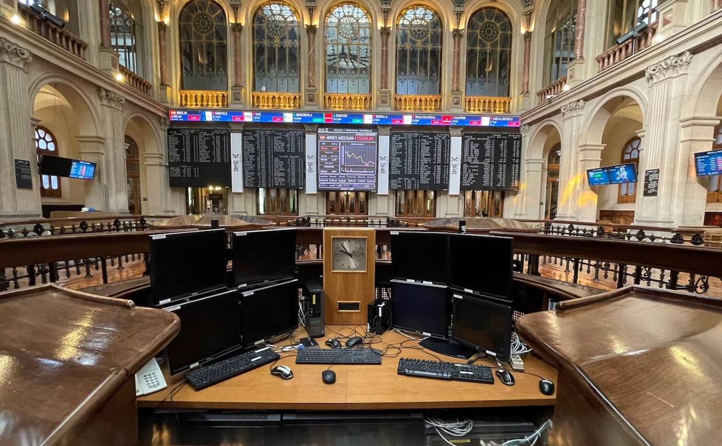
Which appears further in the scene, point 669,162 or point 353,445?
point 669,162

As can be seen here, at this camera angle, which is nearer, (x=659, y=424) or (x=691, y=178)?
(x=659, y=424)

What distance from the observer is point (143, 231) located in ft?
9.50

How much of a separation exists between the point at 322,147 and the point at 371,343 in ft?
29.0

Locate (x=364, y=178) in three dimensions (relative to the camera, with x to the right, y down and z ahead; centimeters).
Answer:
(11, -154, 1018)

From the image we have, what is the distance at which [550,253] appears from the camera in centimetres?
277

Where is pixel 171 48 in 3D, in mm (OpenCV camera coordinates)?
(-6519, -6001, 10086)

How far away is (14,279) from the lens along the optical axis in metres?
3.56

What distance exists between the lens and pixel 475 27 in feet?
34.5

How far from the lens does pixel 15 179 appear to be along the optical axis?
558 cm

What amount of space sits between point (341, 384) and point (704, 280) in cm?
517

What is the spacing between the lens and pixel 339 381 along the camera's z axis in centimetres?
160

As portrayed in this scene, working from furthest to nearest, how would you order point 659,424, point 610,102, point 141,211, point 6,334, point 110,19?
point 141,211, point 110,19, point 610,102, point 6,334, point 659,424

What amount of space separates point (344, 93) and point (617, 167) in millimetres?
8342

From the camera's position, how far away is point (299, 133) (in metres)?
10.1

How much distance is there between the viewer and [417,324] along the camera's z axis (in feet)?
7.11

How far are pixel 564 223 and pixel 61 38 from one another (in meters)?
13.0

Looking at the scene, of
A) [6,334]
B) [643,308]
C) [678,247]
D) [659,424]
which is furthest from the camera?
[678,247]

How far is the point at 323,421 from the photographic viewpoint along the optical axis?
1.68 metres

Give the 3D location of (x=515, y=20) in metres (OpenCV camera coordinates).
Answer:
(5.44, -7.14, 10.35)

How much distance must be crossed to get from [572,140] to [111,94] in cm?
1271

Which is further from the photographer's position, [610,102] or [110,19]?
[110,19]

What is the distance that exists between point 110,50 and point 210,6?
158 inches
